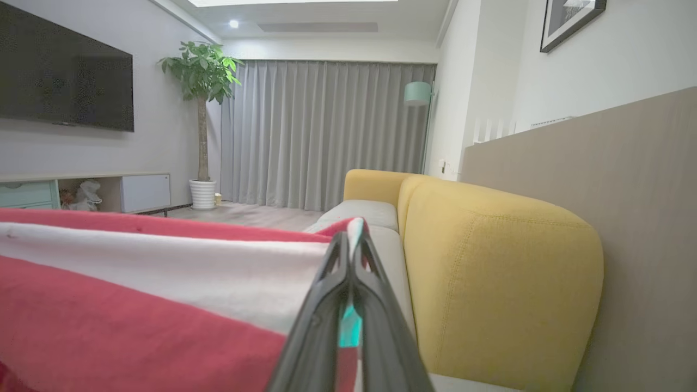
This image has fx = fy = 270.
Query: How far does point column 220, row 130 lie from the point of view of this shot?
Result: 396 centimetres
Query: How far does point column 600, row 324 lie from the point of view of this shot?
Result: 50 centimetres
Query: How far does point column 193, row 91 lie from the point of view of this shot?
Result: 317 centimetres
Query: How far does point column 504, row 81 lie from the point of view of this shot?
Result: 166 centimetres
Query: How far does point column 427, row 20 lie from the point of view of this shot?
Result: 303 centimetres
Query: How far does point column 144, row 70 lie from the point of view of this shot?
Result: 265 centimetres
